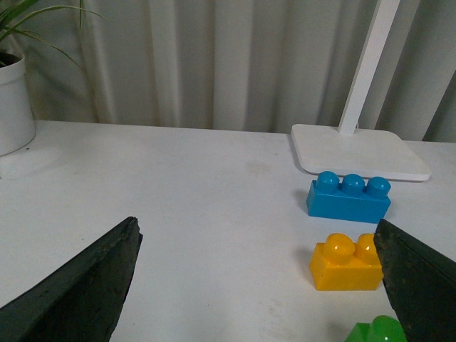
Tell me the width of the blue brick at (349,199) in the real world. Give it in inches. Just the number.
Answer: 2.5
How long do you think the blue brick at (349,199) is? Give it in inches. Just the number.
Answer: 4.0
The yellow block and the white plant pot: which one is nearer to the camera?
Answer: yellow block
